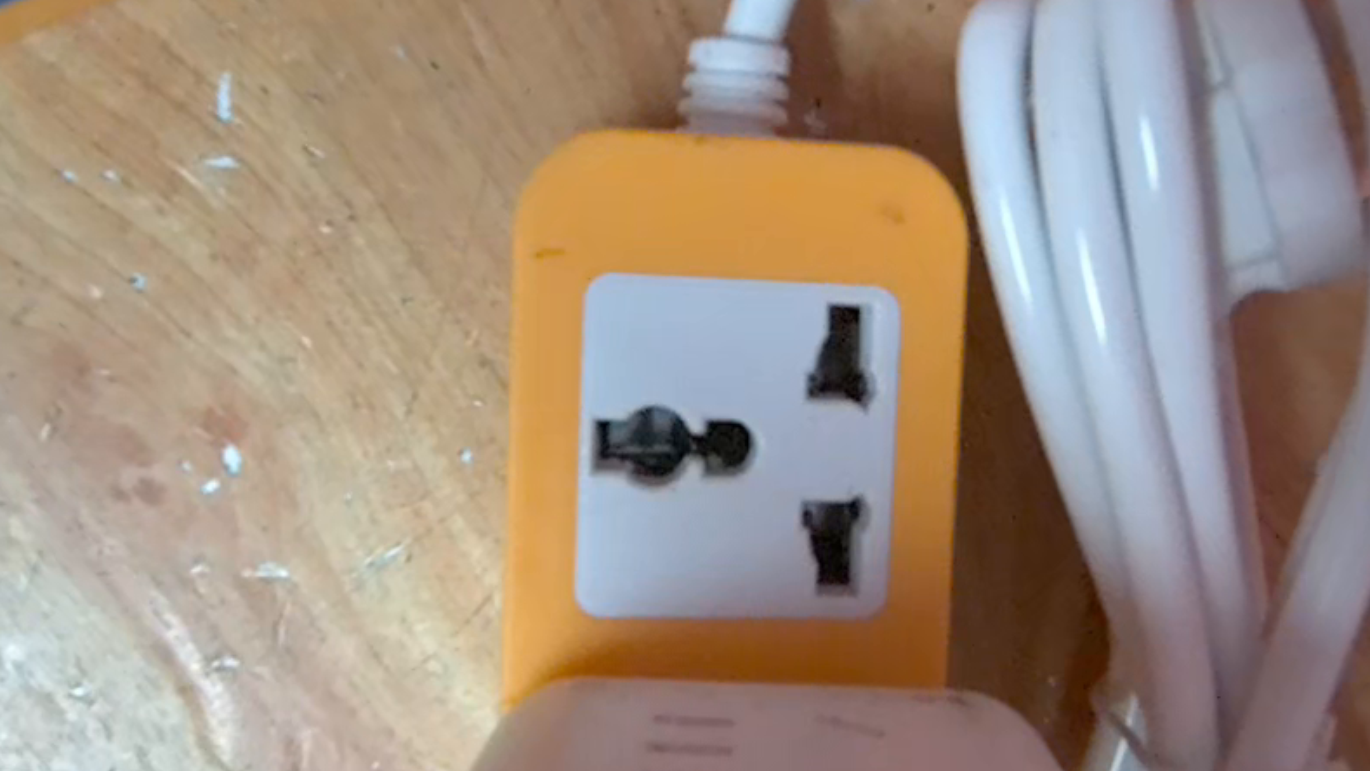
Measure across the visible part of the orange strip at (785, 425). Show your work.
Physical span ≈ 4.6 cm
Edge pixels: (511, 418), (957, 430)
Span in the image = √((957 − 511)² + (430 − 418)²) = 446 px
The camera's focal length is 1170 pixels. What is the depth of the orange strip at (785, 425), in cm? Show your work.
Distance = focal length × physical span ÷ span in the image = 1170 × 4.6 ÷ 446 = 12.1 cm
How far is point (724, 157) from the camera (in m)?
0.120
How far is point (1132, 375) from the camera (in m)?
0.128
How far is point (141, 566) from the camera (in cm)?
14.5
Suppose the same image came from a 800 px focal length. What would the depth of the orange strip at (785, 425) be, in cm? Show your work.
Distance = focal length × physical span ÷ span in the image = 800 × 4.6 ÷ 446 = 8.3 cm
